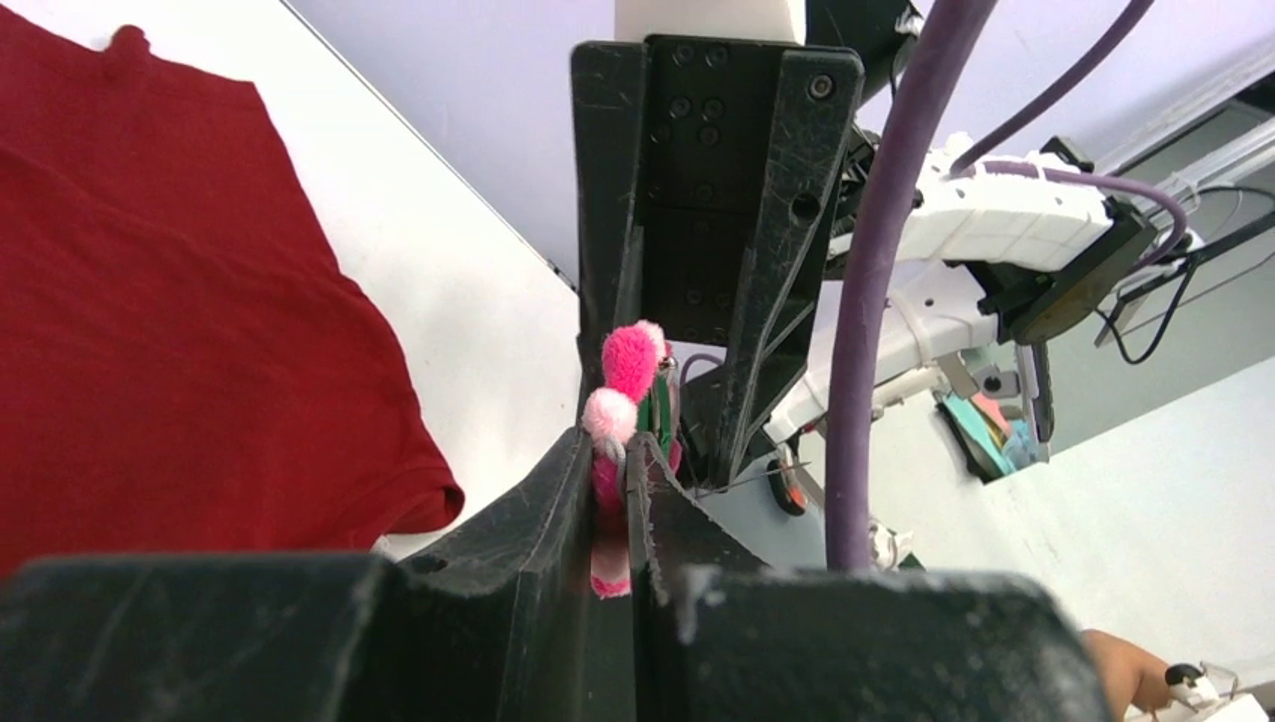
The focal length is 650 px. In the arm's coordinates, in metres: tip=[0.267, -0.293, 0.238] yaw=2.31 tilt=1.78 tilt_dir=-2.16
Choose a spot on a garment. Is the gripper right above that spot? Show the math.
Garment: pixel (214, 427)
Going straight down, the gripper lands at: (611, 442)
Gap right in the picture ~ -0.056 m
Gap up in the picture ~ 0.130 m
Picture right, in the arm's axes = (cos(yaw), sin(yaw)) = (cos(2.31), sin(2.31)) = (-0.674, 0.739)
Picture up, in the arm's axes = (-sin(yaw), cos(yaw)) = (-0.739, -0.674)
Move = gap right * picture right + gap up * picture up = -0.056 * (-0.674, 0.739) + 0.130 * (-0.739, -0.674) = (-0.058, -0.129) m
Goal = tip + move = (0.267, -0.293) + (-0.058, -0.129) = (0.209, -0.422) m
Length of the move = sqrt((-0.058)**2 + (-0.129)**2) = 0.141 m
Lined up (within 0.02 m)? 0.141 >= 0.02, so no
